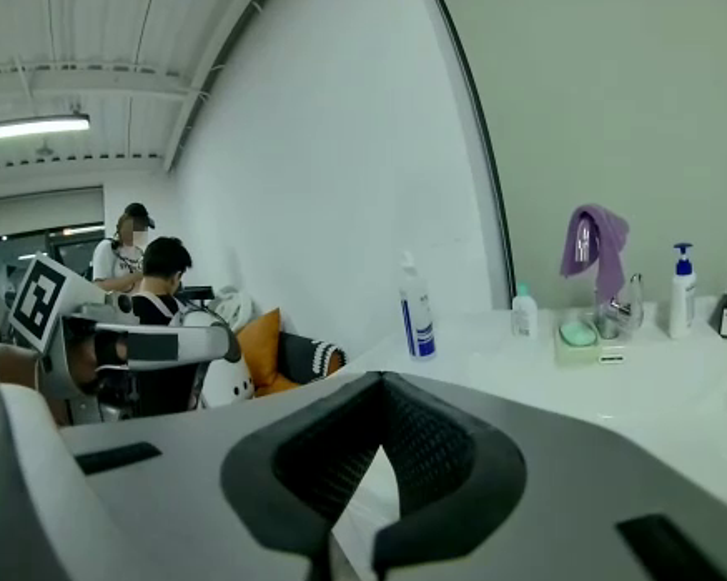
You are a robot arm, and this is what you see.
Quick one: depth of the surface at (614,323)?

About 356 millimetres.

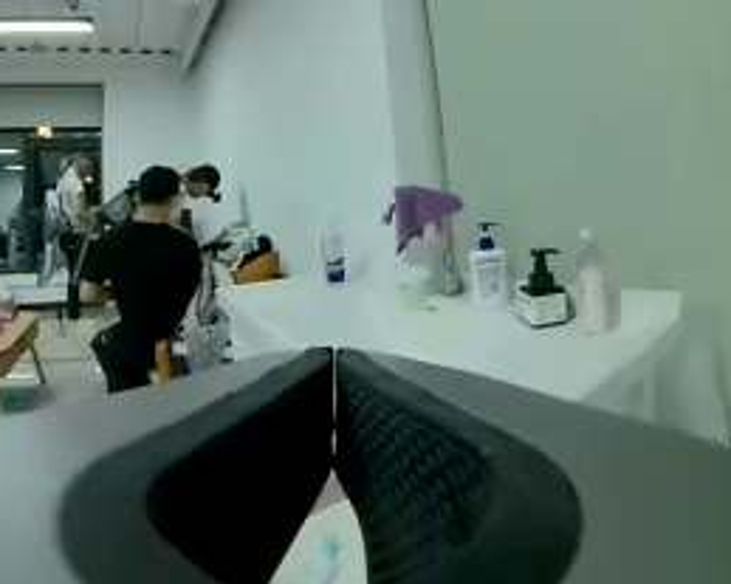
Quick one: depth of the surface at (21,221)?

About 3525 millimetres.

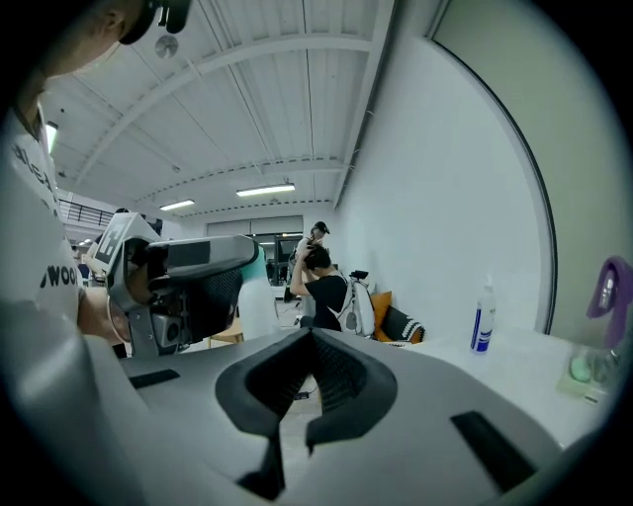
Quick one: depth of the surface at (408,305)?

About 947 millimetres.

